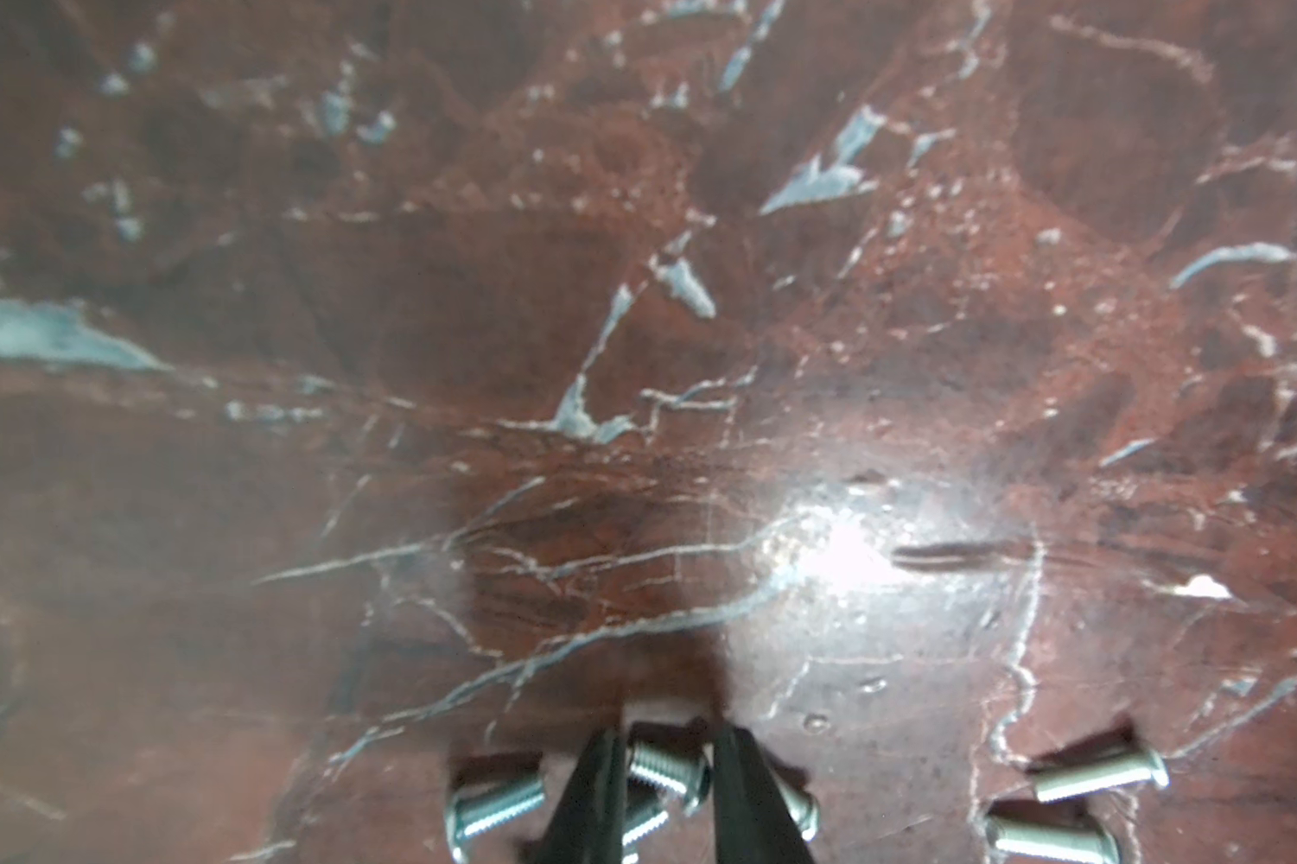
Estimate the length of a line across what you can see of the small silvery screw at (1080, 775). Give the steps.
Real size ≈ 2.4 cm
Edge pixels: (1031, 781), (1166, 766)
Size in the image = sqrt((1166 - 1031)^2 + (781 - 766)^2) = 136 px
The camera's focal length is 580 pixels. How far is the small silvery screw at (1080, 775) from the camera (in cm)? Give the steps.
Depth = focal length * real size / size in the image = 580 * 2.4 / 136 = 10.2 cm
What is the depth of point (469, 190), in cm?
7.0
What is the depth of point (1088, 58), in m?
0.07
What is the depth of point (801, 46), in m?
0.07
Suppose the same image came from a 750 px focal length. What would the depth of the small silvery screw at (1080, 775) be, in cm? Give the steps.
Depth = focal length * real size / size in the image = 750 * 2.4 / 136 = 13.2 cm
